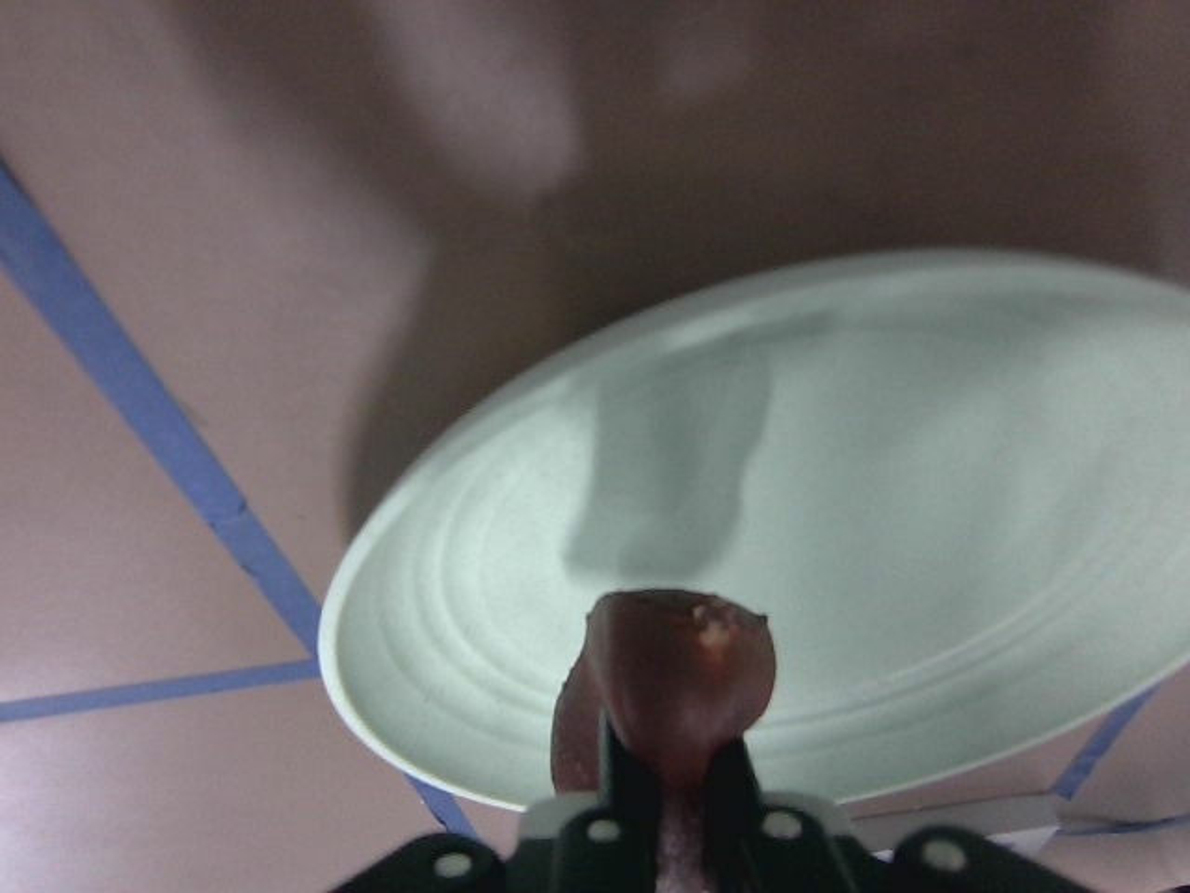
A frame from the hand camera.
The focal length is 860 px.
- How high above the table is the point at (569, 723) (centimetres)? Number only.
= 4.1
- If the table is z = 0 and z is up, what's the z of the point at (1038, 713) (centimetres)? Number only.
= 1.9
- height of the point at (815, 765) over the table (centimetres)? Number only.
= 1.5
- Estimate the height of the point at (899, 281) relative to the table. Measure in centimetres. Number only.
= 2.6
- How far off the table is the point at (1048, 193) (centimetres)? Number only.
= 0.0
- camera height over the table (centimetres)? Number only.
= 10.8
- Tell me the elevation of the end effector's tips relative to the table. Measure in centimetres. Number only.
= 4.6
